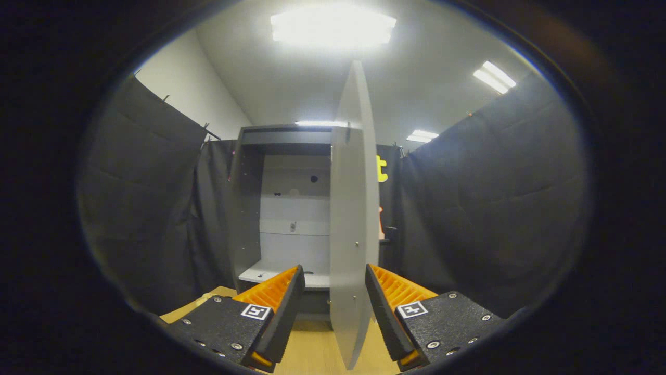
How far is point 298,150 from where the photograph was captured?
705mm

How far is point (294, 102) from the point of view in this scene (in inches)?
90.10

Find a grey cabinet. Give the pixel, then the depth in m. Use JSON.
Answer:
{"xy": [283, 208], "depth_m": 0.776}

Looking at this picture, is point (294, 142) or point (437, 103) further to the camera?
point (437, 103)

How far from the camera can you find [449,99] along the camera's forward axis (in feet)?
5.841

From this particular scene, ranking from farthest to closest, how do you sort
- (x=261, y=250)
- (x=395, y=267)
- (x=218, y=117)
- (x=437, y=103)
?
(x=437, y=103) > (x=218, y=117) > (x=395, y=267) > (x=261, y=250)

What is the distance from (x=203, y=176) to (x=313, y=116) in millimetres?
2320

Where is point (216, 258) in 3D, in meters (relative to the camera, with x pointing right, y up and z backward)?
(-0.814, -0.494, -0.851)

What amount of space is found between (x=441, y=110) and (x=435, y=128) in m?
0.708

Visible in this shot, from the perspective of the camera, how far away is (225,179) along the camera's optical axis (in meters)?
1.081

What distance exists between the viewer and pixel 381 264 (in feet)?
3.739

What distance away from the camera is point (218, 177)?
1.067 m

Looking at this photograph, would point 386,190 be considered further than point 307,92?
No

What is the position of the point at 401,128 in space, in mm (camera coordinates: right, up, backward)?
(1249, 1480, -2952)

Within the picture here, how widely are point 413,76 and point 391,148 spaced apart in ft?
4.237

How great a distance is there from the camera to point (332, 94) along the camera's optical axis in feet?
6.870

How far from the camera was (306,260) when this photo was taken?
0.741 metres

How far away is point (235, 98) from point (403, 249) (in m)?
3.130

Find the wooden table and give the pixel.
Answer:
[312, 351]
